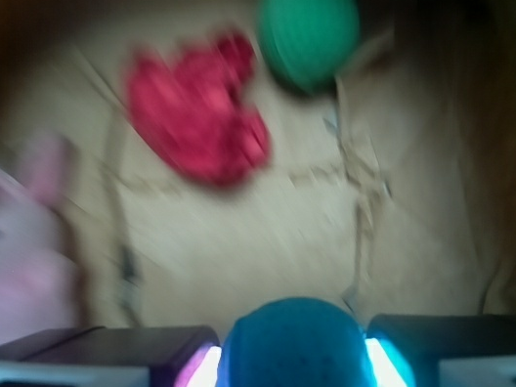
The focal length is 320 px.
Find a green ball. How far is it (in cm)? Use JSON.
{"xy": [309, 37], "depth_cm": 11.7}
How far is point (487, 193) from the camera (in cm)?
14.3
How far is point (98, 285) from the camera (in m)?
0.142
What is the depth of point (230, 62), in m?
0.117
